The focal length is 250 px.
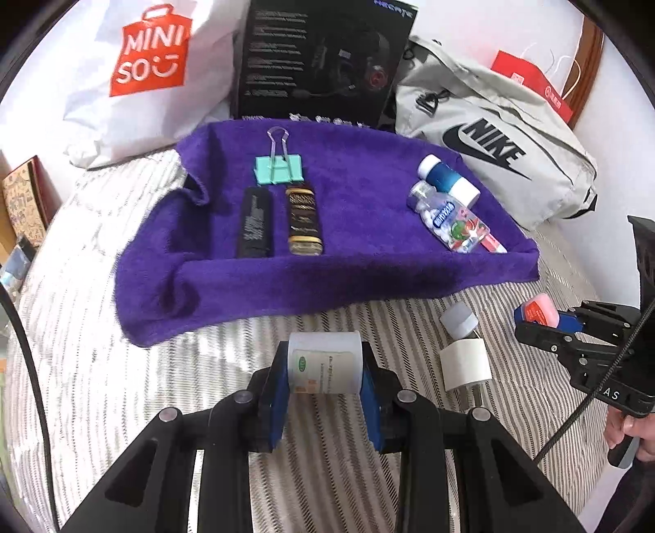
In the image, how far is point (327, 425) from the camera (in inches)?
4.68

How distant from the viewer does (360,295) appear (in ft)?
0.513

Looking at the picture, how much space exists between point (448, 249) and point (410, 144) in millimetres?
169

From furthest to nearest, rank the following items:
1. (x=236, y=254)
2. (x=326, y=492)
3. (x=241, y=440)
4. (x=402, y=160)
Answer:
(x=402, y=160)
(x=236, y=254)
(x=326, y=492)
(x=241, y=440)

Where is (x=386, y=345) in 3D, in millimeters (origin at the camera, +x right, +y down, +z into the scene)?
(40, 39, 152)

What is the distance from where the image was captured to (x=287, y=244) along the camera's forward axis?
0.573ft

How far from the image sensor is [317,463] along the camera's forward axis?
0.106 m

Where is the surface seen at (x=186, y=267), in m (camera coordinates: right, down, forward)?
(-0.068, -0.008, 0.112)

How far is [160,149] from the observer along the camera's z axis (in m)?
0.235

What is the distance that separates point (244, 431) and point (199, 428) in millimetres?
17

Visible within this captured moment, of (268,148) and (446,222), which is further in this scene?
(268,148)

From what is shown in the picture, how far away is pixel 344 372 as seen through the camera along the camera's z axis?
10.1cm

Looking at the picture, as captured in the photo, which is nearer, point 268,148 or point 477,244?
point 477,244

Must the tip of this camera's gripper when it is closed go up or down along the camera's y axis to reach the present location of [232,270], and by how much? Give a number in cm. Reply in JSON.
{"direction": "up", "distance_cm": 4.2}

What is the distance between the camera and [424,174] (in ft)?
0.861

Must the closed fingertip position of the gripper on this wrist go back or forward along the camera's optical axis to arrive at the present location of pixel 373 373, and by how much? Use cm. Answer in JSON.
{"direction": "back", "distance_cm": 3.8}

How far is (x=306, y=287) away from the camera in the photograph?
5.40 inches

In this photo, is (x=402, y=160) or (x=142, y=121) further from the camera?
(x=402, y=160)

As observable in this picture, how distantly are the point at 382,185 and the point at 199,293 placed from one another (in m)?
0.210

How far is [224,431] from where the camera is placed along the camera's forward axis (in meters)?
0.060

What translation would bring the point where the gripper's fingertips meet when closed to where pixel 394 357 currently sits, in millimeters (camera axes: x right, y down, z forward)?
(44, 11, 18)

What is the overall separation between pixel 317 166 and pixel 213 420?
0.803 ft

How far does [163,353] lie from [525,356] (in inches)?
11.04

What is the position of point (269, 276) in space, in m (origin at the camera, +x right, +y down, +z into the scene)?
(-0.028, -0.004, 0.127)

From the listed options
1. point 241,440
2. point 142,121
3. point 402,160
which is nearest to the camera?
point 241,440

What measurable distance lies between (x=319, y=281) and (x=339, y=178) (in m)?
0.146

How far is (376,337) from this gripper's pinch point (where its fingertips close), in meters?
0.041
